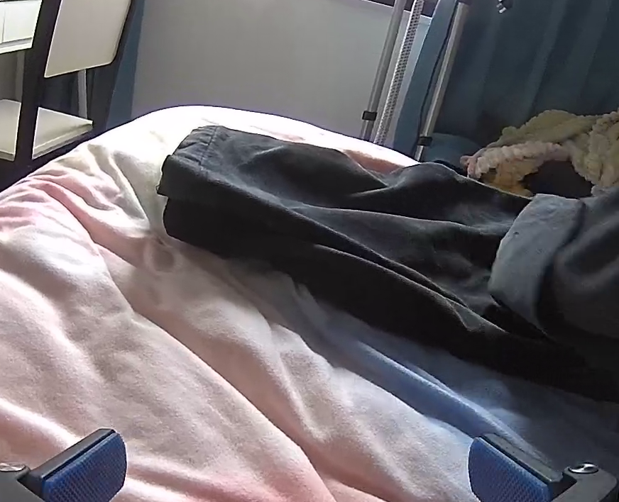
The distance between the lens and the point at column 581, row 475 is 8.8 centimetres.
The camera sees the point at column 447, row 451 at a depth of 25.0 centimetres.
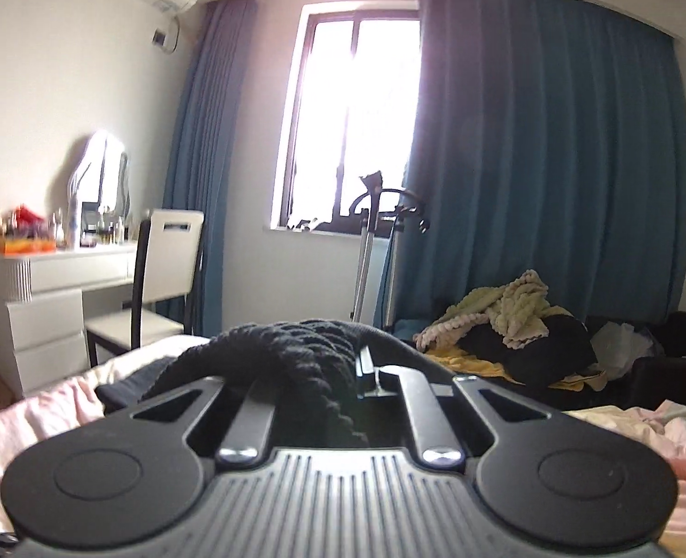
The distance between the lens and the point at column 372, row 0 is 151.9 centimetres.
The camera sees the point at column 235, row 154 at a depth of 186.3 centimetres.
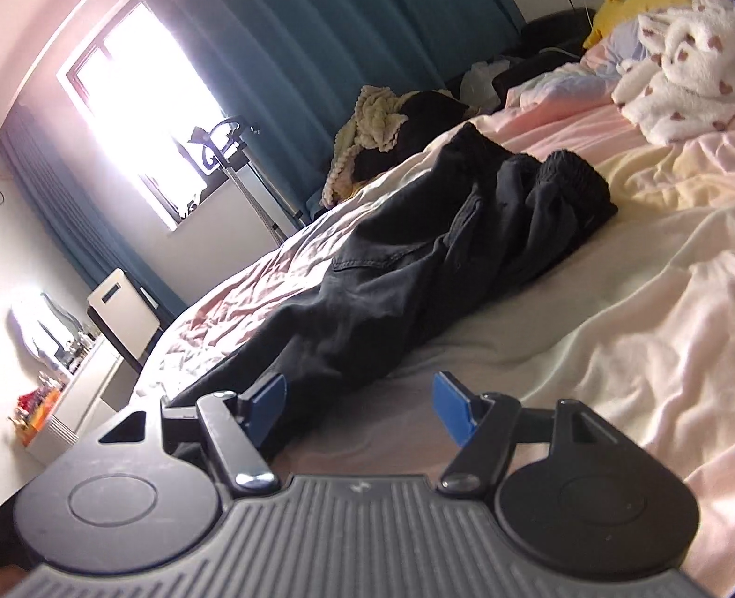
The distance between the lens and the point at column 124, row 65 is 131.8 centimetres.
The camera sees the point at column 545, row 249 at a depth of 27.0 centimetres.
